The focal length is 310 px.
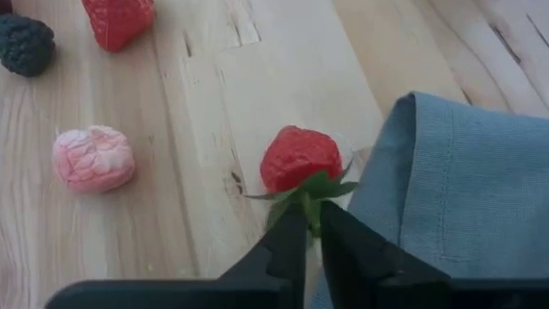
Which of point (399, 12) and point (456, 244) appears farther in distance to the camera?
point (399, 12)

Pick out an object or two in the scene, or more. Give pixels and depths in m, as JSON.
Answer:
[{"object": "dark toy berry", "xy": [23, 43], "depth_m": 0.145}, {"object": "grey-blue folded cloth", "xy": [474, 186], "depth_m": 0.122}, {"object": "small red toy strawberry", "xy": [299, 158], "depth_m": 0.114}]

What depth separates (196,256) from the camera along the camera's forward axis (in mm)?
128

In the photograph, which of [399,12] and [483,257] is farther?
[399,12]

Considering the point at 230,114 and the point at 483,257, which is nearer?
the point at 483,257

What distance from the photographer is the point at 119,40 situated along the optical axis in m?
0.15

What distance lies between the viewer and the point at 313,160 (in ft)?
0.37

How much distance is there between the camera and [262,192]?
13.8cm

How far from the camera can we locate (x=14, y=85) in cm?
15.5

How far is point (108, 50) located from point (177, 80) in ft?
0.13

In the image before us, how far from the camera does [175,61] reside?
16.1 centimetres

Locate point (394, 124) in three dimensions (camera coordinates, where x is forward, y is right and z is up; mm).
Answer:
(147, 57, 14)

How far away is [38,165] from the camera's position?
0.464 feet

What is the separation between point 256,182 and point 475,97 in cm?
11.9

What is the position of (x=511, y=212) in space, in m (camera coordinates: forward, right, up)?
(0.114, 0.089, -0.022)

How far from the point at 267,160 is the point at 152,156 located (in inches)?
2.24

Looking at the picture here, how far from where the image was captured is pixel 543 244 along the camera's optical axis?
106mm

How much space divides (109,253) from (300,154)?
8.9 centimetres
